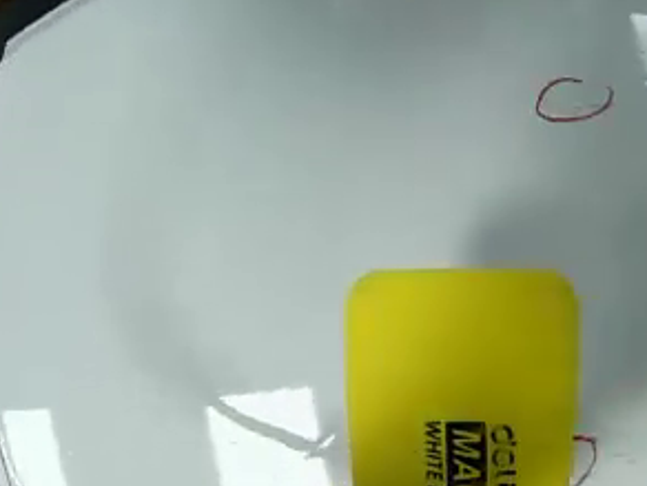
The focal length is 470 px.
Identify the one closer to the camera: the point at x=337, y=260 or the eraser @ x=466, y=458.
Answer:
the eraser @ x=466, y=458
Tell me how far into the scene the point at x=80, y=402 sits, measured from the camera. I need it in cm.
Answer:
21.9 cm
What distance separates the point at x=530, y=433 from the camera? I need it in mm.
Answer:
77 mm
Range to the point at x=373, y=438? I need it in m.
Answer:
0.086 m
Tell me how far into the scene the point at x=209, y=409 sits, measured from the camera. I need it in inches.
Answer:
7.8 in
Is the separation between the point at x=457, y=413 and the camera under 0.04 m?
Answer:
no
